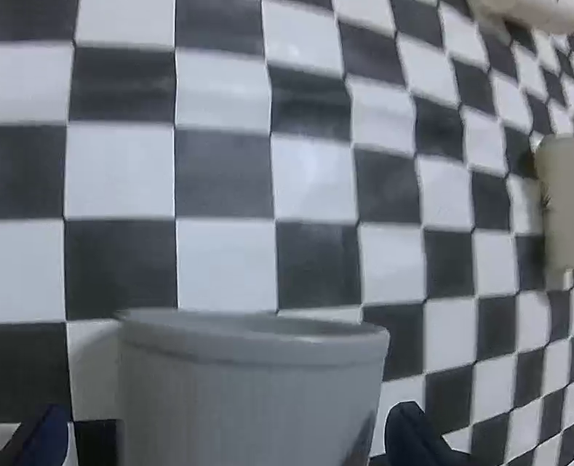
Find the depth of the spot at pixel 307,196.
206 millimeters

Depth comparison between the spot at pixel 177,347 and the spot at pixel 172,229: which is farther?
The spot at pixel 172,229

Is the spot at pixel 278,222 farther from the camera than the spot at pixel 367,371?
Yep

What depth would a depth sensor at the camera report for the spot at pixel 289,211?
200 millimeters

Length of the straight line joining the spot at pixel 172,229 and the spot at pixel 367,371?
99 millimeters

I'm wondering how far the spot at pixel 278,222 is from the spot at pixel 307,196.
20 millimeters

